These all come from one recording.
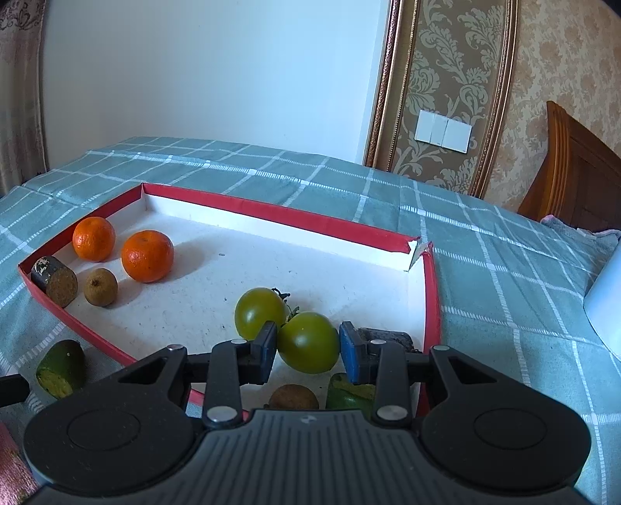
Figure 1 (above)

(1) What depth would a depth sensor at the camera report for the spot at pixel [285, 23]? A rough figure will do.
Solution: about 614 millimetres
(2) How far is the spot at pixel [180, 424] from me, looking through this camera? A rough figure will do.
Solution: about 50 millimetres
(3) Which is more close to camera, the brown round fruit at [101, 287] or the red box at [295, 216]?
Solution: the brown round fruit
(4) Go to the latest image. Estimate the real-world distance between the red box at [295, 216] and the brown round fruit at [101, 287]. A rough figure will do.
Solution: about 182 millimetres
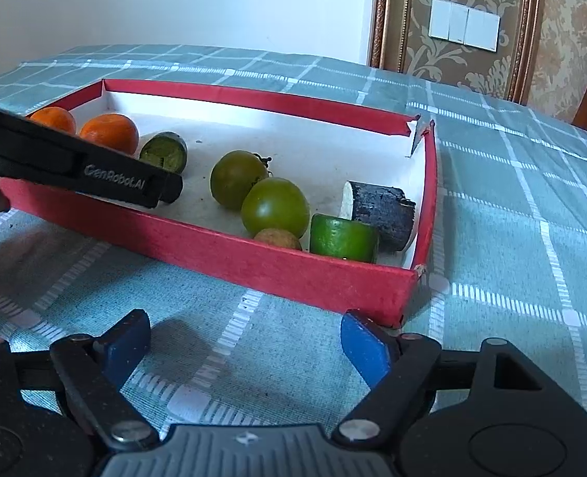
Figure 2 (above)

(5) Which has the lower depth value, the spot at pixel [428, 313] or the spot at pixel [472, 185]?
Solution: the spot at pixel [428, 313]
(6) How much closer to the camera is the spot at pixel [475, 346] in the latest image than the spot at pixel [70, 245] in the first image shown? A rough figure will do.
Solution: 44 millimetres
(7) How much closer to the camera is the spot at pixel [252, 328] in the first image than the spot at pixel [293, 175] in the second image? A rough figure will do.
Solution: 104 millimetres
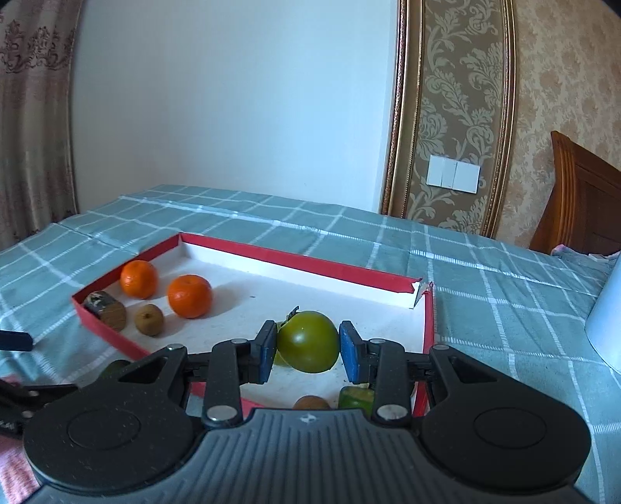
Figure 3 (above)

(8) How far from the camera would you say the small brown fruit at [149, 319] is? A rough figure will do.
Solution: about 223 millimetres
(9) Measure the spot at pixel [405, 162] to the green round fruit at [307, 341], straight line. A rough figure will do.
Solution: about 754 millimetres
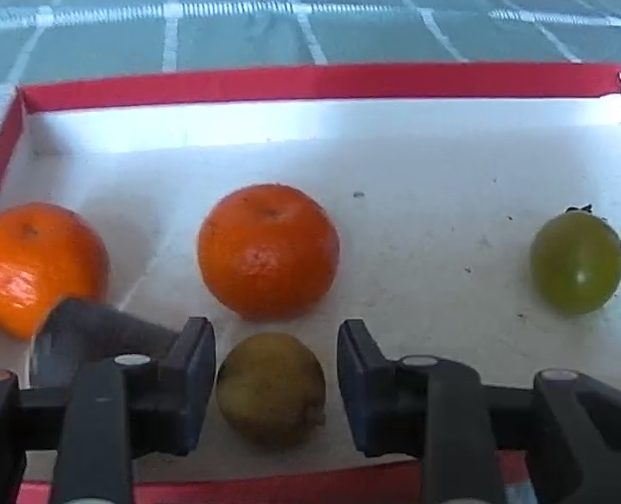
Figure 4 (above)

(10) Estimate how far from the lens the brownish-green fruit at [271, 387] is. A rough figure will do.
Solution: about 160 millimetres
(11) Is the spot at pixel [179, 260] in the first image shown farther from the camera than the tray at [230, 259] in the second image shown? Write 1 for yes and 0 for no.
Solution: 1
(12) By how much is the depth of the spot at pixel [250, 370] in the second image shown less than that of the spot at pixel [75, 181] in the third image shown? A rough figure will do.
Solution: 767 millimetres
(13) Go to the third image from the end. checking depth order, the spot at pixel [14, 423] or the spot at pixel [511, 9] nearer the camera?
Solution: the spot at pixel [14, 423]
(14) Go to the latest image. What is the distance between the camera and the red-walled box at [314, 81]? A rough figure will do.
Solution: about 280 millimetres
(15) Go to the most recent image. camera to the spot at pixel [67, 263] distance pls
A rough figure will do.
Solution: about 177 millimetres
